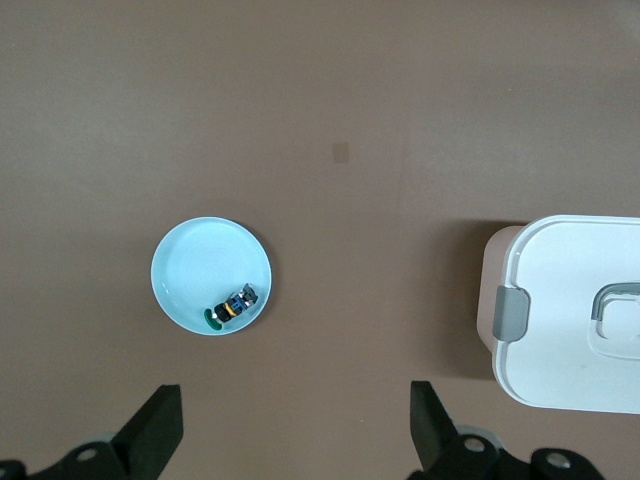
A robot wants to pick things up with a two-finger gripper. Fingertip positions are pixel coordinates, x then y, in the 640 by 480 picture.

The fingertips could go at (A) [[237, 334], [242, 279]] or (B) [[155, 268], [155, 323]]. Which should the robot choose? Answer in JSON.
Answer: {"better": "A", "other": "finger_hits_object"}

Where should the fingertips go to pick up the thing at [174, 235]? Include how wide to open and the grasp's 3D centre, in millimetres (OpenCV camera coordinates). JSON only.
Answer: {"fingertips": [[224, 291], [250, 328]], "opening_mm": 72, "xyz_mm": [-134, 103, 606]}

